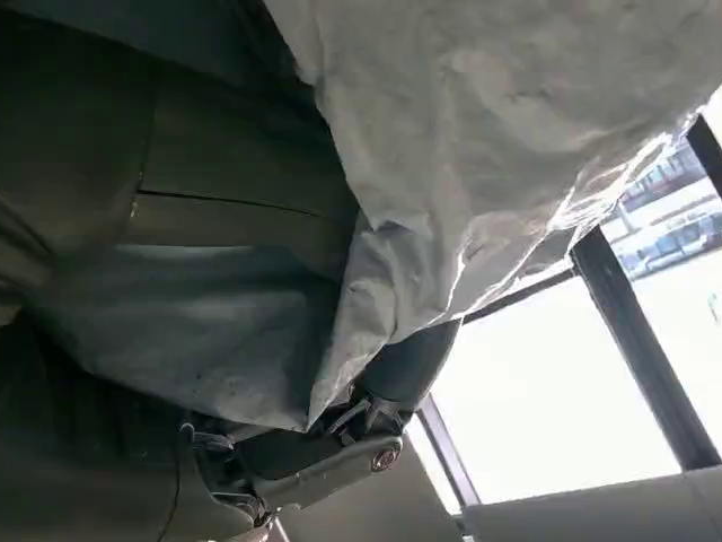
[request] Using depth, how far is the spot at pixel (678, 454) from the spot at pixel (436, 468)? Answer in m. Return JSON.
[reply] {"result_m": 1.17}
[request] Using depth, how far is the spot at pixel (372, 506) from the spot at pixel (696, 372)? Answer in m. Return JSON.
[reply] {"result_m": 1.79}
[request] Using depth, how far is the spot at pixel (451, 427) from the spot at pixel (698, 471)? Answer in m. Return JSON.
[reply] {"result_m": 1.15}
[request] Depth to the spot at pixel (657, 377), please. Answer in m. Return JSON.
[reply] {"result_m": 2.13}
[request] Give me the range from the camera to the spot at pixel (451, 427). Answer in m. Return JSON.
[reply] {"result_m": 2.72}
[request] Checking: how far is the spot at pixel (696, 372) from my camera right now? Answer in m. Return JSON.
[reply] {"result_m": 2.07}
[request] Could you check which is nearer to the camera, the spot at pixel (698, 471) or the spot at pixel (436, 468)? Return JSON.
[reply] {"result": "spot at pixel (698, 471)"}
